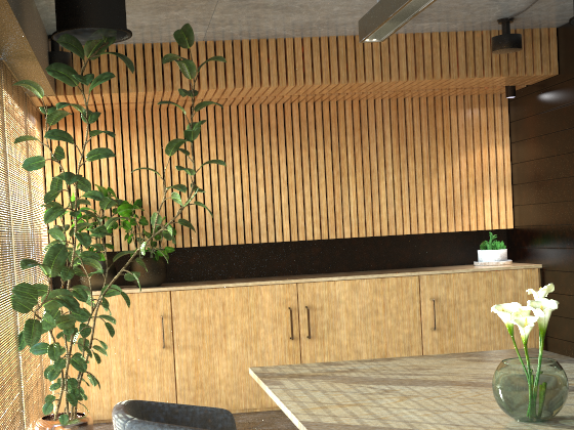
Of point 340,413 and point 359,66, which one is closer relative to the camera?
point 340,413

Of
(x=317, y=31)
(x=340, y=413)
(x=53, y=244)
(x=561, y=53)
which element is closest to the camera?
(x=340, y=413)

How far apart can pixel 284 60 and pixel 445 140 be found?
2.29 m

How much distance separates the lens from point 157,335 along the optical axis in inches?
339

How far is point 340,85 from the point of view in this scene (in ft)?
28.1

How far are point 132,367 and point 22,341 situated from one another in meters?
2.46

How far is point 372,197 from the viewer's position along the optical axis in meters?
9.65

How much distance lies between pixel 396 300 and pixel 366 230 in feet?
3.11

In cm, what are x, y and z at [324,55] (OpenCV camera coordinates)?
(33, -144, 843)

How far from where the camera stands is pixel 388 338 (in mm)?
9011

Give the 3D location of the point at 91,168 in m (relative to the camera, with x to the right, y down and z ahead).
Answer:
(-2.02, -0.49, 9.34)

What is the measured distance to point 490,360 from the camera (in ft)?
17.6

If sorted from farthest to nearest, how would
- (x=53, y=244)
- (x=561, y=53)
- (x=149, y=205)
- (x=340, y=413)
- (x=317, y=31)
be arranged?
(x=149, y=205), (x=561, y=53), (x=317, y=31), (x=53, y=244), (x=340, y=413)

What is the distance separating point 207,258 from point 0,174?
3.89m

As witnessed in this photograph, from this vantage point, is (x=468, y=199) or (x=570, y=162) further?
(x=468, y=199)

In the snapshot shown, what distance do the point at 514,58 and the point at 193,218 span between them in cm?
344

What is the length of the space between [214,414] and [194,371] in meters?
4.02

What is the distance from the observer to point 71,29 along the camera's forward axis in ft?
18.4

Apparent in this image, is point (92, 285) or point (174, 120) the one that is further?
point (174, 120)

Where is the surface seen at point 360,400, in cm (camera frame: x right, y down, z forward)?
(35, 88, 430)

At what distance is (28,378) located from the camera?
260 inches

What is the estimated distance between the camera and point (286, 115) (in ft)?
31.2

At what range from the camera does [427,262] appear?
993cm
